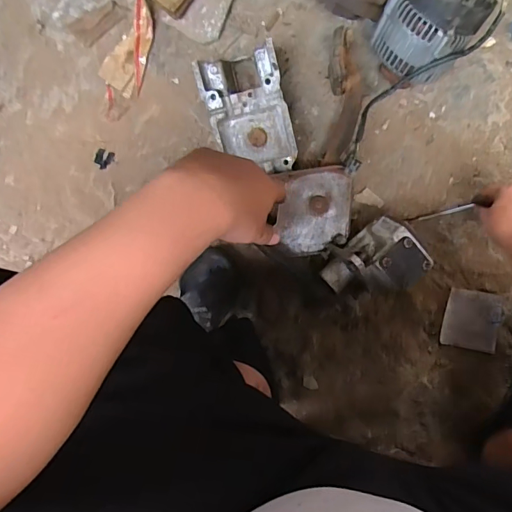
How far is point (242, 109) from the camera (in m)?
0.688
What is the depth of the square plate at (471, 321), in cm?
72.8
